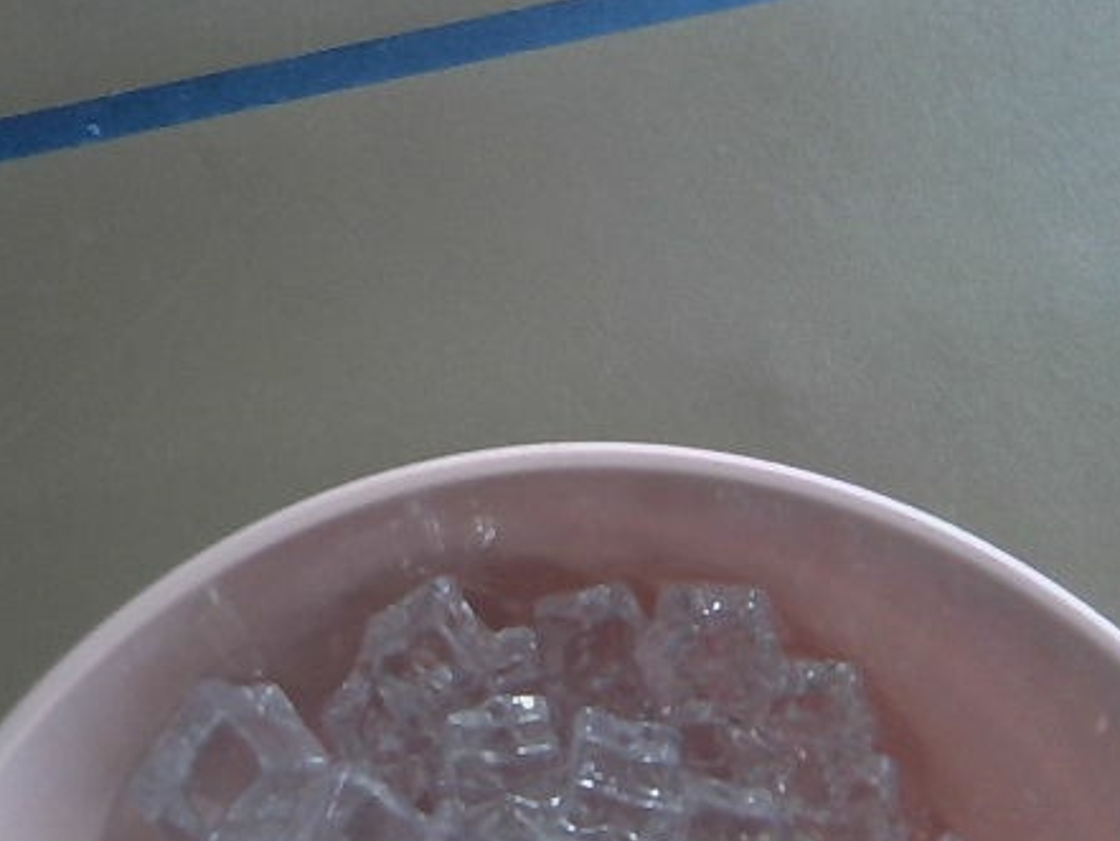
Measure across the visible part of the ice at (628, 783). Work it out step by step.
Physical size ≈ 1.9 cm
Opposite edges: (567, 771), (677, 793)
Size in the image = √((677 − 567)² + (793 − 771)²) = 112 px
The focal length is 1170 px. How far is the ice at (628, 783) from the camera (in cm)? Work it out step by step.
Distance from the camera = focal length × physical size / size in the image = 1170 × 1.9 / 112 = 19.8 cm
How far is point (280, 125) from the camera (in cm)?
26.8
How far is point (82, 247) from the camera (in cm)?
26.6
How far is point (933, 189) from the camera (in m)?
0.259
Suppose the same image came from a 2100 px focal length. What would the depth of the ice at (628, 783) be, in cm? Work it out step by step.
Distance from the camera = focal length × physical size / size in the image = 2100 × 1.9 / 112 = 35.6 cm
